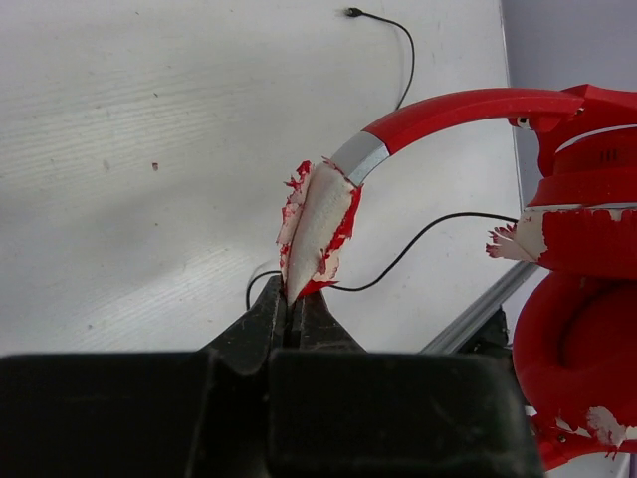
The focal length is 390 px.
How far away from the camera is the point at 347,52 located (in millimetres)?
410

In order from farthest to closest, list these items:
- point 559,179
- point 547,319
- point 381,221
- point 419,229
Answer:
point 419,229, point 381,221, point 547,319, point 559,179

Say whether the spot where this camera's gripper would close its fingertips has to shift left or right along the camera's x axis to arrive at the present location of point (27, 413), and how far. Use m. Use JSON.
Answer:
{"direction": "left", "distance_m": 0.018}

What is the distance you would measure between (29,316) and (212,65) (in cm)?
23.3

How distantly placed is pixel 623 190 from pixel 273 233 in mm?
289

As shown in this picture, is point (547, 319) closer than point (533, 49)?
Yes

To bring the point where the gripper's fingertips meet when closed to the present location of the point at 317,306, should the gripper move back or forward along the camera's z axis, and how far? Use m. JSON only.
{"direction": "back", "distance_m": 0.039}

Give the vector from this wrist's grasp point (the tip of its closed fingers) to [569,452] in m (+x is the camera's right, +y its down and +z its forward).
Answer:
(0.110, 0.068, 0.006)

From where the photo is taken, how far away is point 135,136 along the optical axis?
29.2 centimetres

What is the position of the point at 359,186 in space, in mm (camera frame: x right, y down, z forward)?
(14, -16, 113)

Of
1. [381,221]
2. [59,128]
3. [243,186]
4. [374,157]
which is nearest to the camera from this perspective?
[374,157]

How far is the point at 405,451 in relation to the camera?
29mm

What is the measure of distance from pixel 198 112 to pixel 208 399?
12.35 inches

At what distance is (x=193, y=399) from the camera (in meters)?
0.04

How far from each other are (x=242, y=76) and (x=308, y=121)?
0.259 ft

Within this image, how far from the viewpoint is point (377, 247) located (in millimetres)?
468

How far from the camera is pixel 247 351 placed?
79mm

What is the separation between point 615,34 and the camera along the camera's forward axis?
0.56 metres

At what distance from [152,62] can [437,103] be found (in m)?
0.26

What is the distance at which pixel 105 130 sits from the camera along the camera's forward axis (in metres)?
0.28

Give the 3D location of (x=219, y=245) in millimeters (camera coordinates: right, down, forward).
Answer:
(-80, 2, 343)

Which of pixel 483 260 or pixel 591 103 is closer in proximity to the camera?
pixel 591 103

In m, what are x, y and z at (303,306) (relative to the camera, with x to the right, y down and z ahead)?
(-0.002, 0.018, 0.110)

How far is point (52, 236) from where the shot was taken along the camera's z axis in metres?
0.27

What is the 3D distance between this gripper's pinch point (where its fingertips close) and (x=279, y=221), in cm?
23.4

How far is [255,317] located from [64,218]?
0.762ft

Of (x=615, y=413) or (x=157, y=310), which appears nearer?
(x=615, y=413)
